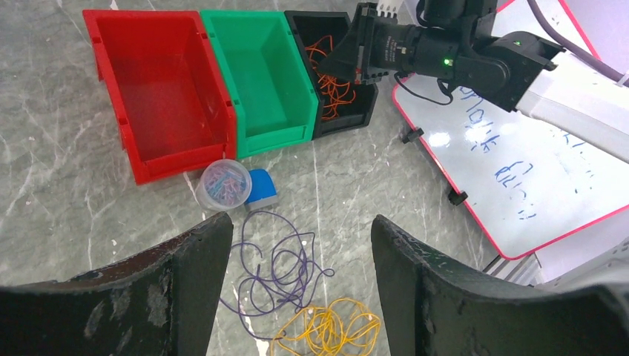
Does the red plastic bin at x=158, y=68 appear somewhere other than right of the photo's centre?
A. no
B. yes
B
Would the red plastic bin at x=158, y=68 sit on the right once the photo is rotated through 180 degrees?
A. yes
B. no
A
